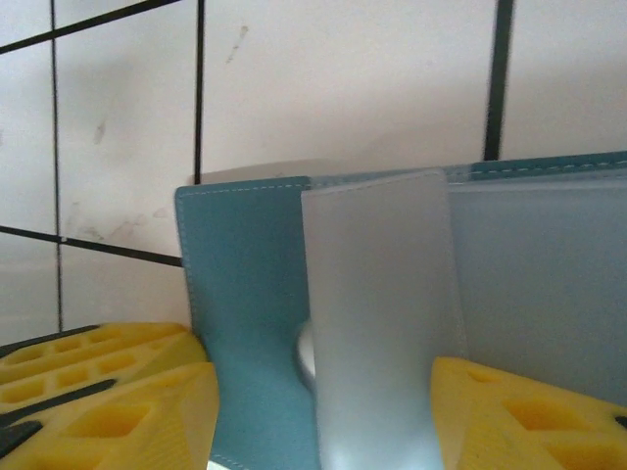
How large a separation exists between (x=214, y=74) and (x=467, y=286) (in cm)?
10.9

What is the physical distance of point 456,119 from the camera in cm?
9.7

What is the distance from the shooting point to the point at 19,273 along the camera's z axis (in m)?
0.22

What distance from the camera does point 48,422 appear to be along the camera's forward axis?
0.07 metres

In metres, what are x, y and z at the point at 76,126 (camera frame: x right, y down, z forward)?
(-0.112, -0.053, 0.181)

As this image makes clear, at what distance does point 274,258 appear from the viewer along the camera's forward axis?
0.383 feet

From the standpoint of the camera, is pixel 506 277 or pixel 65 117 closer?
pixel 506 277

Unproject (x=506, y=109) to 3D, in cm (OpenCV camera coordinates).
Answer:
(4.6, -3.1, 9.1)

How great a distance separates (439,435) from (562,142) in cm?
7.2

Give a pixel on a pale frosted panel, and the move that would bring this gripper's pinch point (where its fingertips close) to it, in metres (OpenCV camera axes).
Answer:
[382, 313], offset (0.015, -0.016, 0.001)

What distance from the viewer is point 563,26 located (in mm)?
84

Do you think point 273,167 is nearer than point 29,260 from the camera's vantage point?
Yes

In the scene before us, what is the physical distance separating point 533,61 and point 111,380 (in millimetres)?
137

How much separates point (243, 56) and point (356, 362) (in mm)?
104

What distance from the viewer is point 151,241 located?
0.16 m

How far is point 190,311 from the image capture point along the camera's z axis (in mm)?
144

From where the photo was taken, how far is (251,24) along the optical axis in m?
0.13

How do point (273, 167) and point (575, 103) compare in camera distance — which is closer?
point (575, 103)
